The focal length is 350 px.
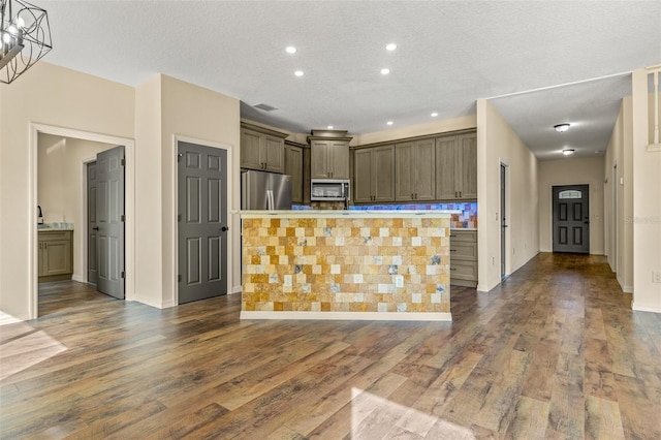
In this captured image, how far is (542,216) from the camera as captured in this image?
10414mm

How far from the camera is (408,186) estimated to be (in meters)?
6.42

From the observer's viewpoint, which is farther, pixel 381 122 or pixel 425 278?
pixel 381 122

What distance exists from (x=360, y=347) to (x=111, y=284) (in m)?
3.76

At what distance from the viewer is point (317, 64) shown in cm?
387

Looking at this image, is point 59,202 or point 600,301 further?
point 59,202

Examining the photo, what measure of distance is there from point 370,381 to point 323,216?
1783mm

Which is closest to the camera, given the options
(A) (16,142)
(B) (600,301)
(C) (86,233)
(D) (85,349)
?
(D) (85,349)

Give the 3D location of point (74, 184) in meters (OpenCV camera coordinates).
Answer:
(-4.32, -0.60, 5.98)

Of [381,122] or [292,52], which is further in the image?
[381,122]

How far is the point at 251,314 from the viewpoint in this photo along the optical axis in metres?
3.67

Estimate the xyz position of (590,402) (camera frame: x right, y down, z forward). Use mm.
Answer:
(1468, 1031, 2000)

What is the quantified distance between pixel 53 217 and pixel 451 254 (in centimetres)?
677

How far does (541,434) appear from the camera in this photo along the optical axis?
1.70 meters

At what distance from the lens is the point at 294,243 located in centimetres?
369

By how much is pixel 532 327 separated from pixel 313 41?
11.2 ft

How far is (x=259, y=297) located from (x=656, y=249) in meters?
4.41

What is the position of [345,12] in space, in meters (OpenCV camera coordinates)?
(0.12, -1.68, 2.88)

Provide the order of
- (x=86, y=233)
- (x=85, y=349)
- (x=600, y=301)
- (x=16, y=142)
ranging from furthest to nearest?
(x=86, y=233) → (x=600, y=301) → (x=16, y=142) → (x=85, y=349)

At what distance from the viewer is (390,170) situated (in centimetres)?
663

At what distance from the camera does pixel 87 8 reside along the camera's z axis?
2828 mm

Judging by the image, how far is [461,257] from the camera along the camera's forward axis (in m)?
5.46

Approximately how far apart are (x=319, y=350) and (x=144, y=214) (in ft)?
9.77
